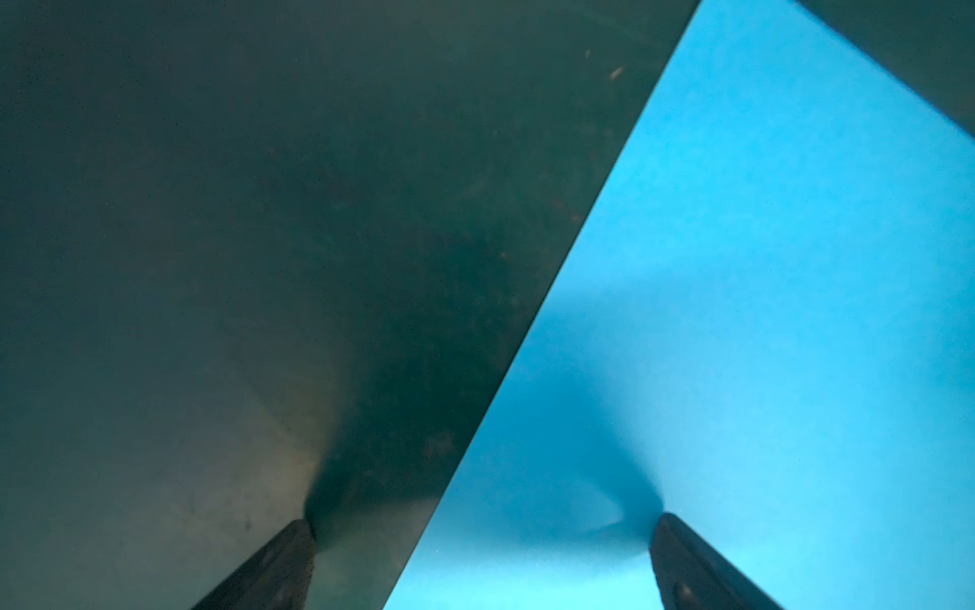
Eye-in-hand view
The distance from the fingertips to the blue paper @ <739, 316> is 3.2 inches.
